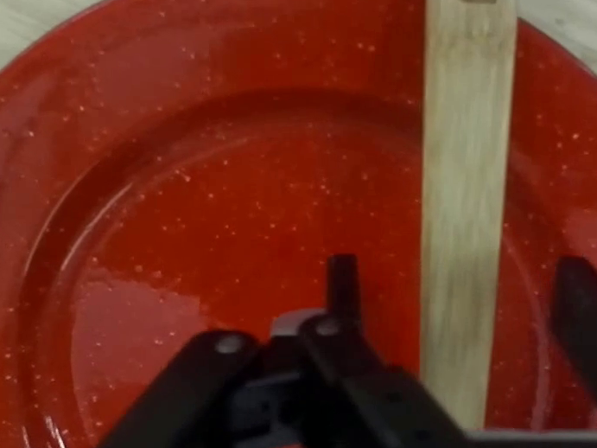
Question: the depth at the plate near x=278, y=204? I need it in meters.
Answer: It's 0.203 meters away.

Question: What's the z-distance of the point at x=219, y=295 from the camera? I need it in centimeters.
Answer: The point at x=219, y=295 sits about 21.1 centimeters away.

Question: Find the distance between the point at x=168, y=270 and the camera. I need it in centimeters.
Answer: I'd say 21.1 centimeters.

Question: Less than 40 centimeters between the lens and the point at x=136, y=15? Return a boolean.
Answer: true

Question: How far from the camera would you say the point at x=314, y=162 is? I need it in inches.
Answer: I'd estimate 7.8 inches.

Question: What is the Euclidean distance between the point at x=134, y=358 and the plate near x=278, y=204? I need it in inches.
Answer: My estimate is 2.8 inches.

